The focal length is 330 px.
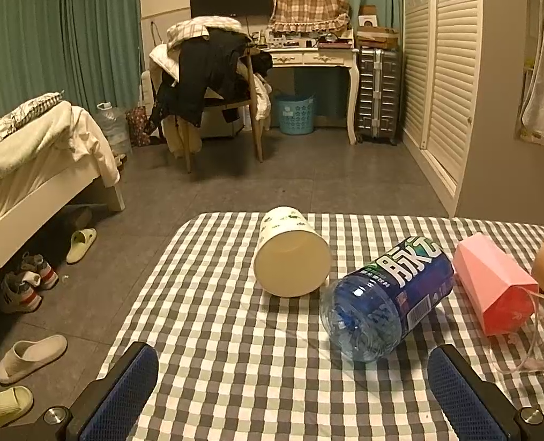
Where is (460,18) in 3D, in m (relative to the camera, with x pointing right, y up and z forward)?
(0.876, 1.009, 1.180)

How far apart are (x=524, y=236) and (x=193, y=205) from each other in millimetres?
1465

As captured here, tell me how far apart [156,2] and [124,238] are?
2.367m

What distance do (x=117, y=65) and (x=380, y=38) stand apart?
2.465m

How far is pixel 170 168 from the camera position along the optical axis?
2124 millimetres

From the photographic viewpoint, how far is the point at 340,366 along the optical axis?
0.238m

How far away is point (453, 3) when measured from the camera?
1232 mm

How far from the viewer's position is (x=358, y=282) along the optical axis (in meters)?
0.230

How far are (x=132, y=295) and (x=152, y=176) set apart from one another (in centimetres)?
115.0

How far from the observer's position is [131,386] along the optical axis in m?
0.083

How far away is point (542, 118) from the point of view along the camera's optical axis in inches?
37.75

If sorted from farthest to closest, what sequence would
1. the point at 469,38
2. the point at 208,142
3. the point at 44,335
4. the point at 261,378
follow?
the point at 208,142 > the point at 469,38 > the point at 44,335 > the point at 261,378

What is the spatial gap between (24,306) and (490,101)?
6.429 ft

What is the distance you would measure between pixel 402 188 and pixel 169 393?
5.588 feet

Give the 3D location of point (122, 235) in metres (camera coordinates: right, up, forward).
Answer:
(-0.698, -0.056, 1.429)

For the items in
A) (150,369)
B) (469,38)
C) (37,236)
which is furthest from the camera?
(37,236)

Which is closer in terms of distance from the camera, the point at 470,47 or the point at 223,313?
the point at 223,313

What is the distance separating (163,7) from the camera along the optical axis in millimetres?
2436

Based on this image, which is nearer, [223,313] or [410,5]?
[223,313]

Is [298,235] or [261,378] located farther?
[298,235]

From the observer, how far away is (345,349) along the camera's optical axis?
239 millimetres

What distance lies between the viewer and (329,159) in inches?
82.01

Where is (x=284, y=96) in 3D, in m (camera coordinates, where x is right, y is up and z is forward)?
(0.093, 1.008, 2.547)
